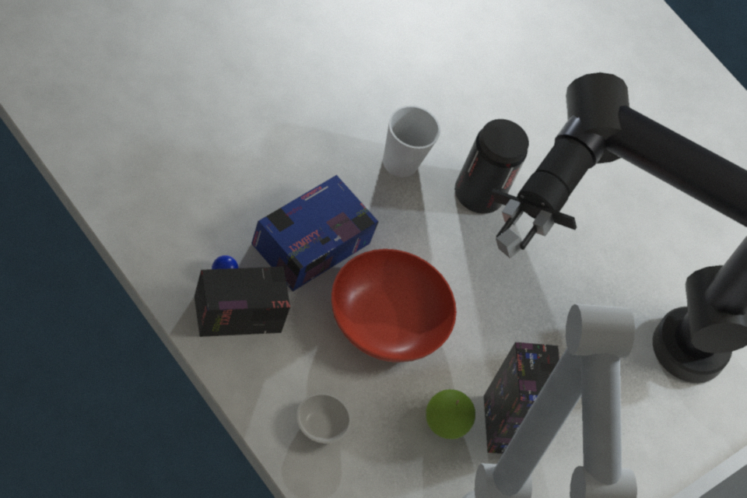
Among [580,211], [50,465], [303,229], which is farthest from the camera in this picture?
[50,465]

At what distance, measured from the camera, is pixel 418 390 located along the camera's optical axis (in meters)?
2.538

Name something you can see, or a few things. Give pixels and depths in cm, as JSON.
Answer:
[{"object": "bowl", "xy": [393, 305], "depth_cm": 260.1}, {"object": "cup", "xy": [409, 139], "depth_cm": 274.3}]

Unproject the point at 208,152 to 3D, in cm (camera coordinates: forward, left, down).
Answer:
(268.1, 25.4, -14.9)

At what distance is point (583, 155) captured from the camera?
97.25 inches

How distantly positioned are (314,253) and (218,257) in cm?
14.2

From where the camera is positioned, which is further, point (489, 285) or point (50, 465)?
point (50, 465)

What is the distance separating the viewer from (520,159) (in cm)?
262.3

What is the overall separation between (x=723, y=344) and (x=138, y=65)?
1001mm

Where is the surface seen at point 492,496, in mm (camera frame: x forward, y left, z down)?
(2309, -159, 328)

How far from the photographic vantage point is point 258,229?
8.423ft

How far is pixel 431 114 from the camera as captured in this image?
268.8 centimetres

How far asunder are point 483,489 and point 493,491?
16 mm

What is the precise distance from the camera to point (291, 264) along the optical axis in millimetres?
2540

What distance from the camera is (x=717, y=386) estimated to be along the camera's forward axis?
265.5 centimetres

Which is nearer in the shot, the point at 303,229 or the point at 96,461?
the point at 303,229

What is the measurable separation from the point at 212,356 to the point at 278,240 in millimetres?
197

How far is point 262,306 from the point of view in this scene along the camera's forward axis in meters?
2.465
